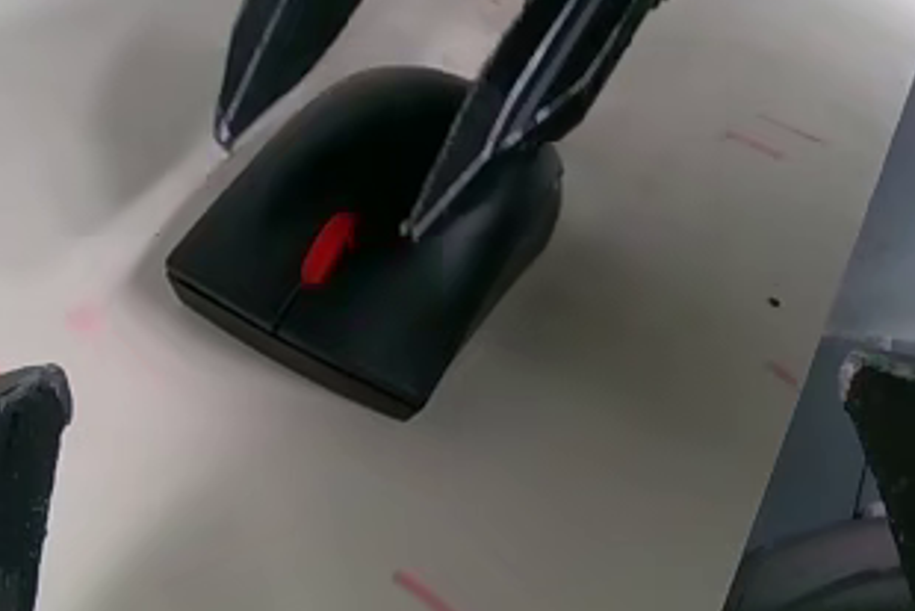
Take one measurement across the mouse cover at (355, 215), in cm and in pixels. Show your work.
Actual span ≈ 6.1 cm
Edge pixels: (263, 145), (486, 315)
Apparent span = √((486 − 263)² + (315 − 145)²) = 280 px
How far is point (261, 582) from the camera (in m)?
0.185
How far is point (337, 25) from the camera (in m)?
0.238
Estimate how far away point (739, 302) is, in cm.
27.2
